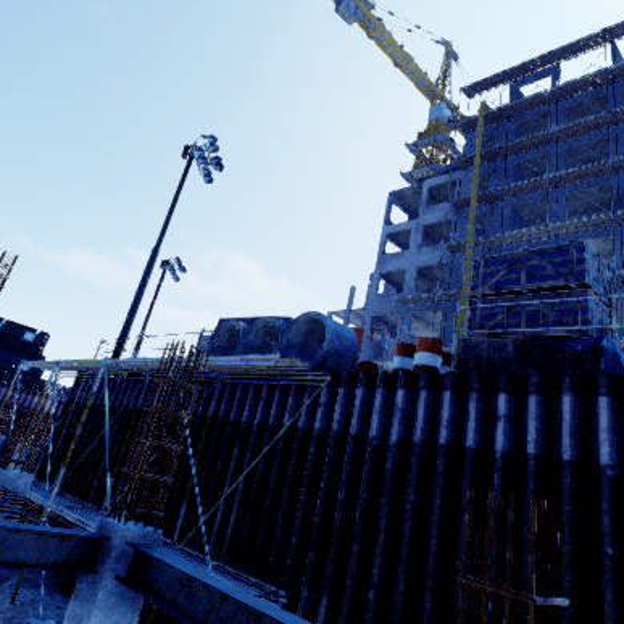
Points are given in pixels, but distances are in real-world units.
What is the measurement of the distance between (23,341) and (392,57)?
51.1m

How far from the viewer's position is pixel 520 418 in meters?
8.34

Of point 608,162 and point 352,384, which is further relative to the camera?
point 608,162

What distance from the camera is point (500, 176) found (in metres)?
39.9

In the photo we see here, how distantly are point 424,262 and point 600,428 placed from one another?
35.9 meters

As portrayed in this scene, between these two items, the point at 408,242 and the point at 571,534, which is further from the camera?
the point at 408,242

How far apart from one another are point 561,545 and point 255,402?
9818 millimetres

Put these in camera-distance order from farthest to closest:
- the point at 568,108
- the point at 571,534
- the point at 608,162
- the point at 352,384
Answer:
the point at 568,108
the point at 608,162
the point at 352,384
the point at 571,534

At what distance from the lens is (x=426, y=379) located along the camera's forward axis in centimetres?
963

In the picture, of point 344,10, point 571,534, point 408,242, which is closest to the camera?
point 571,534

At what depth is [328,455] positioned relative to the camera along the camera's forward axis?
1066 cm

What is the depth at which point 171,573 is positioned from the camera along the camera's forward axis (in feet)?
20.0

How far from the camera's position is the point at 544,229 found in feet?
113

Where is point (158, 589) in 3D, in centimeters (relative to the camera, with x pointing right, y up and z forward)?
(-166, -297, 614)

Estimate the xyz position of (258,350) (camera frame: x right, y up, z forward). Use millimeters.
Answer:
(-1537, -1037, 15373)

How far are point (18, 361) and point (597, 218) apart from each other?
45.1 metres

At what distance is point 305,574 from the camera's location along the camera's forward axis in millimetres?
10073

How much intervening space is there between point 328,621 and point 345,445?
282cm

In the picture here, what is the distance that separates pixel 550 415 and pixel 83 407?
1653 cm

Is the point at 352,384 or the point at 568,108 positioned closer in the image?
the point at 352,384

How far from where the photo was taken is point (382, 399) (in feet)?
33.5

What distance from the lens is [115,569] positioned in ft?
21.6

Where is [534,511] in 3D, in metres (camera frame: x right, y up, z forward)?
(1.41, -1.24, 3.45)
